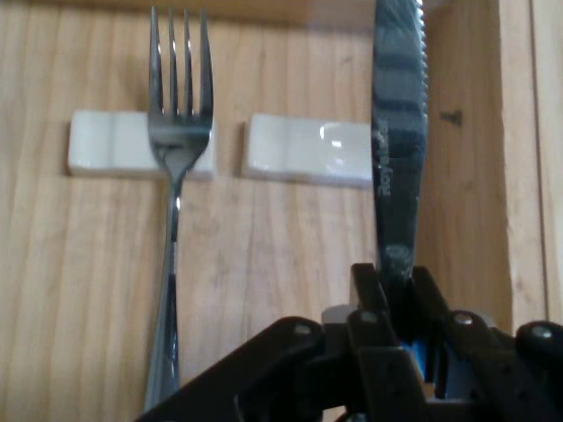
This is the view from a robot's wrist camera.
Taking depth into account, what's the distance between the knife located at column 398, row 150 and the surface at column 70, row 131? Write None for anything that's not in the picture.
Between the knife located at column 398, row 150 and the surface at column 70, row 131, the distance is 8.2 inches.
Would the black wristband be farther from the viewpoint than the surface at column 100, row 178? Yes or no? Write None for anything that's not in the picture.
None
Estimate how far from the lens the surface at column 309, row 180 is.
The camera is separated from the surface at column 309, row 180 by 13.2 inches.
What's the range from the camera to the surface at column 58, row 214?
The surface at column 58, row 214 appears at a camera distance of 12.7 inches.
